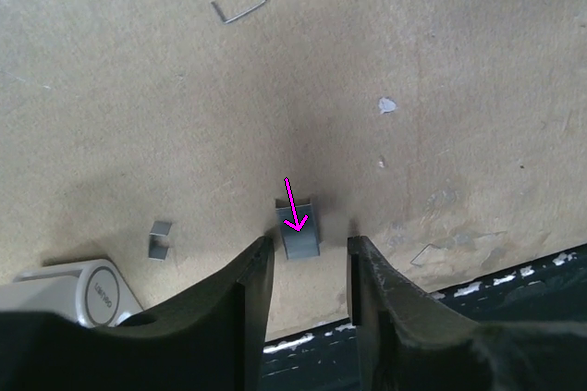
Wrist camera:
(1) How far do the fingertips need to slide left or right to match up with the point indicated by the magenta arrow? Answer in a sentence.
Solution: To be in line with the point indicated by the magenta arrow, the fingertips should slide 0.6 cm to the left.
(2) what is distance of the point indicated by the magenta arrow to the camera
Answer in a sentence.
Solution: The point indicated by the magenta arrow is at a depth of 14.6 cm.
